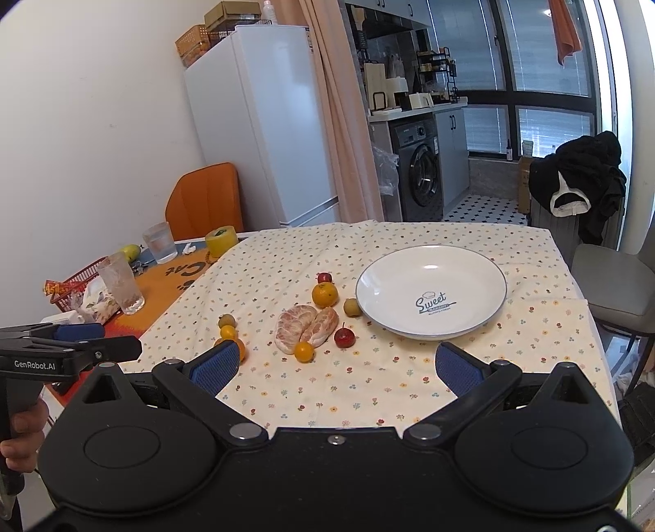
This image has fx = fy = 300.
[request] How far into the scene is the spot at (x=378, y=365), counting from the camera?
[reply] 13.5 in
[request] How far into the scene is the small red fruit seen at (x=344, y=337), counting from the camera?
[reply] 14.8 in
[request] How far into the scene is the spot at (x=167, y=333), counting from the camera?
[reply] 18.6 in
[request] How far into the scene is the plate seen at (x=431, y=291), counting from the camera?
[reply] 17.0 in
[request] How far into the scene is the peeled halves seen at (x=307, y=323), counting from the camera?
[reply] 16.7 in
